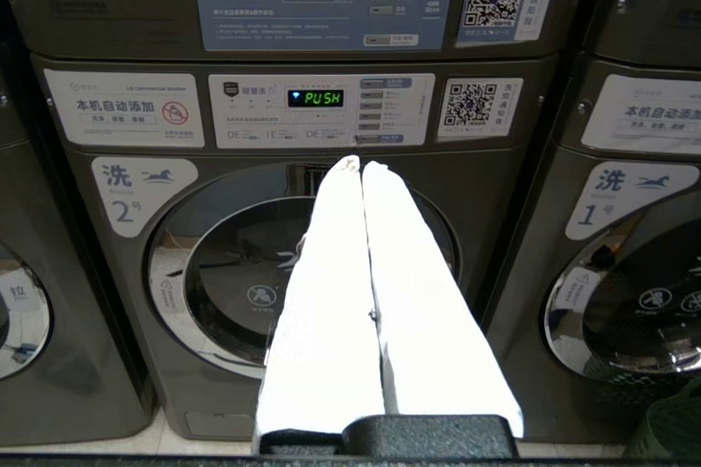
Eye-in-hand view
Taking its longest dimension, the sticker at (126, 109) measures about 0.18 metres.
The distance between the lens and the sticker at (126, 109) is 0.61 metres.
